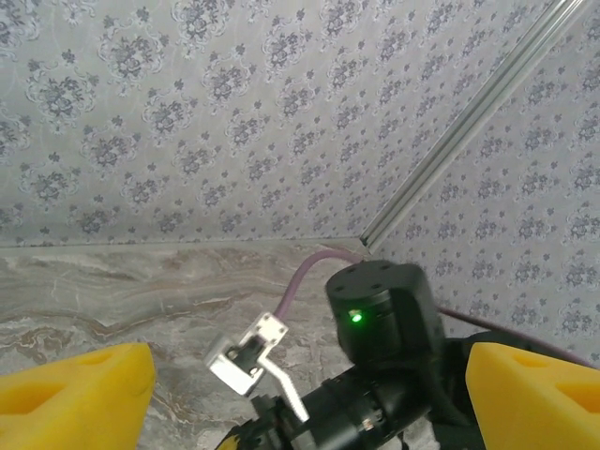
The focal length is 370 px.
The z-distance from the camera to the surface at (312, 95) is 0.565m.
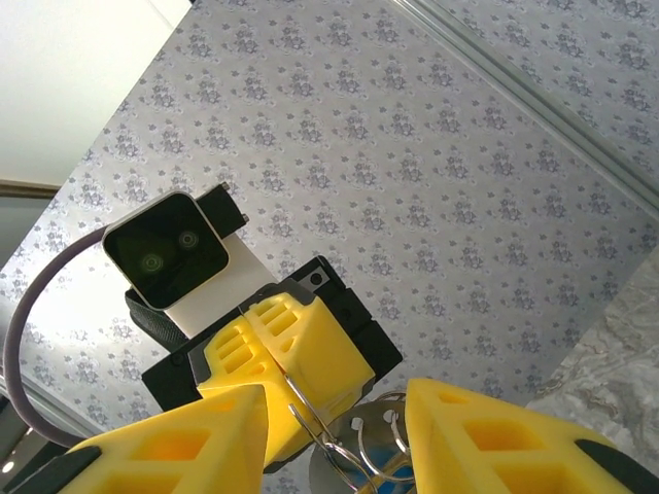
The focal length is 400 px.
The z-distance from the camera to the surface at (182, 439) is 0.072m.
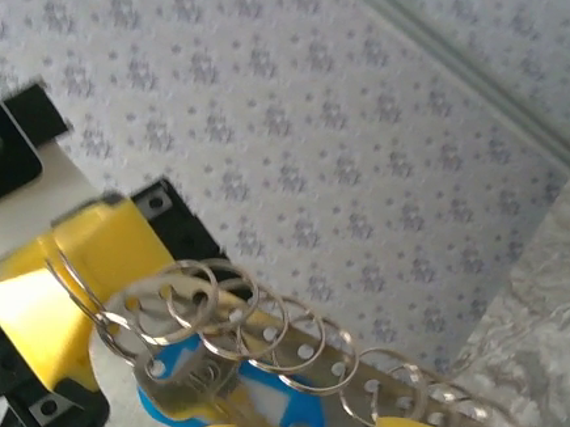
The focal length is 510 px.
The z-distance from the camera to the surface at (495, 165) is 0.838m.
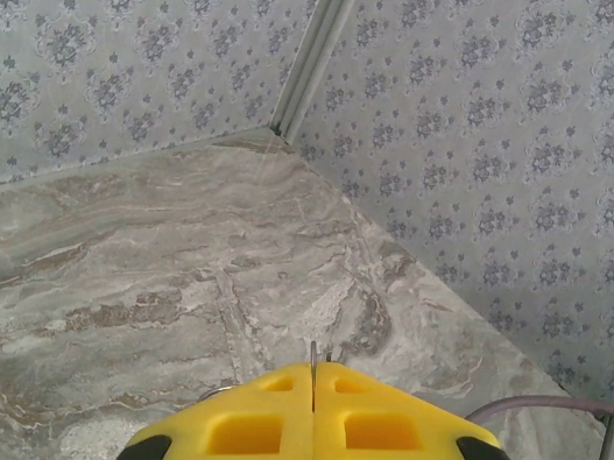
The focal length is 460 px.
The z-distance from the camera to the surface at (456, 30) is 0.665m.
